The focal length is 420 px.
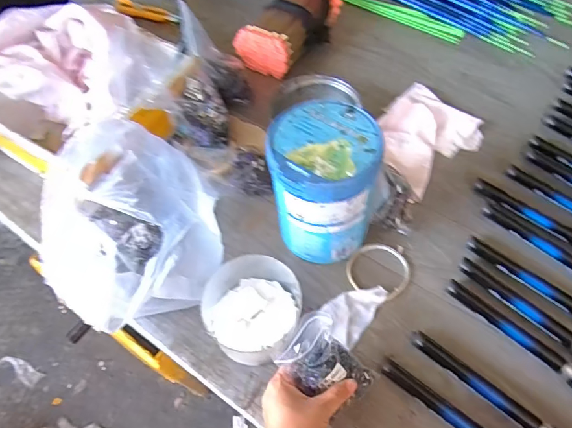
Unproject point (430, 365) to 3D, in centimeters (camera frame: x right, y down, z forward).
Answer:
(17.4, 18.2, 50.6)

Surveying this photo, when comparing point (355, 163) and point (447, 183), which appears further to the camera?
point (447, 183)

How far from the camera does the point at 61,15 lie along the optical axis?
2.283 feet

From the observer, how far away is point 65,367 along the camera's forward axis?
1.301 m

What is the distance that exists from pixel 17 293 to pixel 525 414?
4.956ft

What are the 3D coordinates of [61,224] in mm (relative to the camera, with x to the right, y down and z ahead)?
(-297, 13, 574)

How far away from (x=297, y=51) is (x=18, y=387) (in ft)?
4.085

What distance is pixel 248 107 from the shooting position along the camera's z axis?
75.6 centimetres

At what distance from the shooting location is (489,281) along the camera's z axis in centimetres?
53.5

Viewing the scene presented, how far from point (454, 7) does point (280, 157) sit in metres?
0.660

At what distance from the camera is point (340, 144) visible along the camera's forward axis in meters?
0.465

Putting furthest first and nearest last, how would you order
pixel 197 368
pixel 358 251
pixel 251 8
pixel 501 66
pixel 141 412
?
1. pixel 141 412
2. pixel 251 8
3. pixel 501 66
4. pixel 358 251
5. pixel 197 368

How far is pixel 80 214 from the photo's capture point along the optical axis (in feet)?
1.928

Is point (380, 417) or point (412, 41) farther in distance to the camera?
point (412, 41)

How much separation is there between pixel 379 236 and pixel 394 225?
2.6 centimetres

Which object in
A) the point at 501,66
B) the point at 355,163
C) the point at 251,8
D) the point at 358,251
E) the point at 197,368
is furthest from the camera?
the point at 251,8

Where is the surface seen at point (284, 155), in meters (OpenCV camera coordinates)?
(-0.001, -0.063, 0.458)

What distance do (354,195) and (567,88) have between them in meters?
0.525

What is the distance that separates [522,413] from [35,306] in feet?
4.694

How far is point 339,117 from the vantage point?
486 mm

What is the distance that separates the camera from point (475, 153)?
669 mm

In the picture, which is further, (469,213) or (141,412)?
(141,412)

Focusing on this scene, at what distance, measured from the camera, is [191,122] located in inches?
26.11
